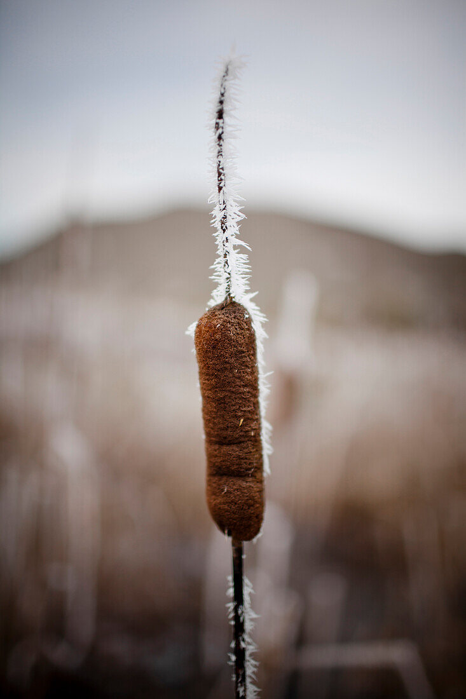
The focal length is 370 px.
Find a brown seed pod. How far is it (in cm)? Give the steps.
Position in the image: (230, 419)
Edges: (224, 303), (241, 540)
Size in the image = √((241 - 224)² + (540 - 303)²) = 238 px
Real size ≈ 12.0 cm
Depth = focal length × real size / size in the image = 370 × 12.0 / 238 = 18.7 cm
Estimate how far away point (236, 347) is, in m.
0.177
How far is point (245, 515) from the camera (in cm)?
19.4
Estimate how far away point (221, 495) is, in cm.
19.5
